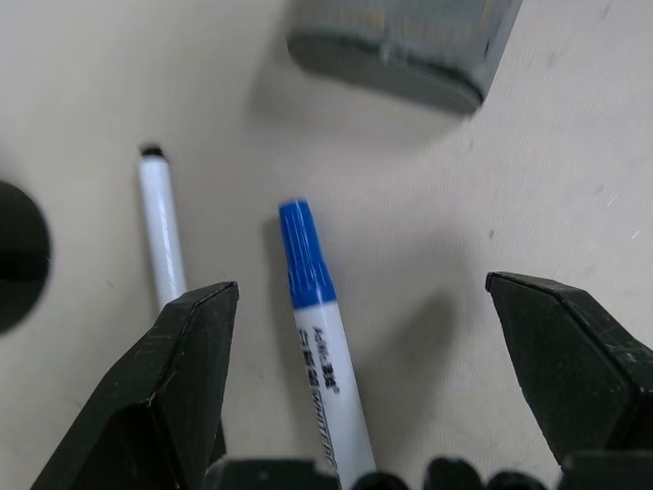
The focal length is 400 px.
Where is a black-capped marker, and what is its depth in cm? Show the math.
Location: (163, 224)
Edges: (146, 229), (177, 224)
Size in pixels = √((177 - 146)² + (229 - 224)²) = 31 px
True size ≈ 1.1 cm
Distance = focal length × true size / size in pixels = 400 × 1.1 / 31 = 14.2 cm
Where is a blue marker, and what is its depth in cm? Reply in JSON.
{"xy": [313, 336], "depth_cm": 12.1}
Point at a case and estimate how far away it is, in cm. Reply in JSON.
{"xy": [403, 46], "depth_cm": 10.4}
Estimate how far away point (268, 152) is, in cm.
13.8
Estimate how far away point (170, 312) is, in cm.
7.6
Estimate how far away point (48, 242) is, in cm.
15.4
